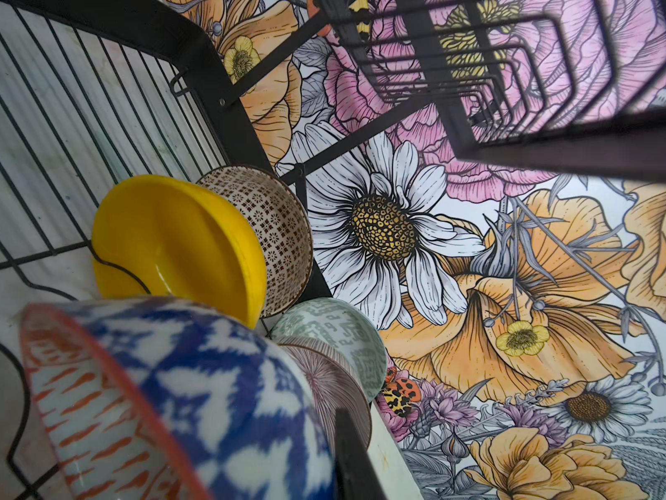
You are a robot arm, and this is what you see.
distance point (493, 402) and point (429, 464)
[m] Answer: 0.199 m
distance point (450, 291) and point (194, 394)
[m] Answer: 0.427 m
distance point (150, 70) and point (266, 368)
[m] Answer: 0.323 m
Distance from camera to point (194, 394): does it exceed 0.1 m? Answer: No
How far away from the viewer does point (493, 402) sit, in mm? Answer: 468 mm
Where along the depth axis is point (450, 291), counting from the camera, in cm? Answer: 42.4 cm
